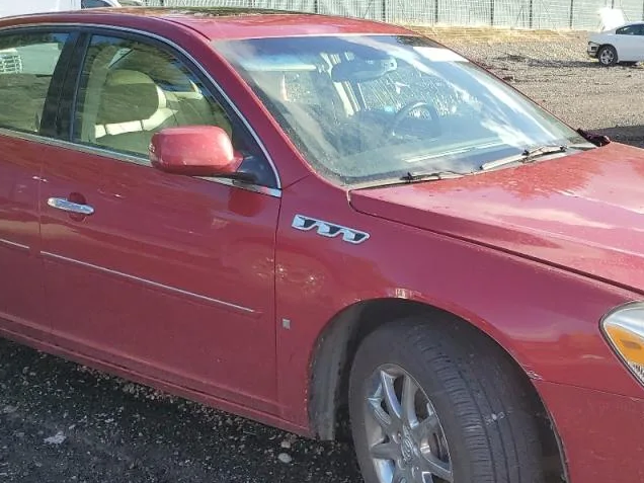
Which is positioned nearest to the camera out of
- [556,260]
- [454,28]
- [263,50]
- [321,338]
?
[556,260]

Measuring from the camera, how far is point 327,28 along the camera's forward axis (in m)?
4.03

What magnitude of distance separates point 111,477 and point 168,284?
0.74 metres

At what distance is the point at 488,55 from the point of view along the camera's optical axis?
29.7 meters

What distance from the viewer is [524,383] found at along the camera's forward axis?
2669 millimetres

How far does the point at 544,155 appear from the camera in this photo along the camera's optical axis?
3.69 metres

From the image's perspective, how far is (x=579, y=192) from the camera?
3160mm

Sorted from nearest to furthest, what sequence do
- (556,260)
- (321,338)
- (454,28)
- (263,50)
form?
(556,260)
(321,338)
(263,50)
(454,28)

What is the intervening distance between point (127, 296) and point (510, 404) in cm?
161

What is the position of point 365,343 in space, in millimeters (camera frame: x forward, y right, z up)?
(2987, 131, -311)

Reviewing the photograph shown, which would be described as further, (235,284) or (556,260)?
(235,284)

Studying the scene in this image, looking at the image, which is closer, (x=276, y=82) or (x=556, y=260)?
(x=556, y=260)

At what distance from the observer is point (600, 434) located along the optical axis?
8.06 feet

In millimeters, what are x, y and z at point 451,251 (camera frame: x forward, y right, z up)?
(2752, 362, -29)

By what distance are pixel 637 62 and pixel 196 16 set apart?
27771 millimetres

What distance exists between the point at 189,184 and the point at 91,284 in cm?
65

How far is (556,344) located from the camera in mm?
2508

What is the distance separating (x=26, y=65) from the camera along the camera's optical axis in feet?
14.0

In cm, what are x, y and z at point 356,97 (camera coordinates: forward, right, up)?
(360, 13, 52)

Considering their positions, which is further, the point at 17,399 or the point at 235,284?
the point at 17,399

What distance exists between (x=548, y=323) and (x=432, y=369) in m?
0.38

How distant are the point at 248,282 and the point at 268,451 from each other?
855 millimetres

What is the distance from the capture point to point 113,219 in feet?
12.0
